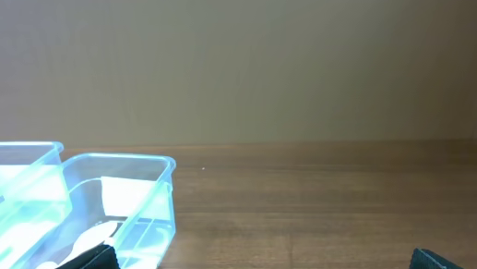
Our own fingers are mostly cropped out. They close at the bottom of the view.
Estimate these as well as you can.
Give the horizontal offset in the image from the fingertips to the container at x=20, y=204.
It comes to 27.3 centimeters to the left.
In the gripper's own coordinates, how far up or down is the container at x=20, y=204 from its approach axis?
The gripper should go 12.1 centimeters down.
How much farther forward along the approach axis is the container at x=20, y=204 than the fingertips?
20.4 centimeters or so.
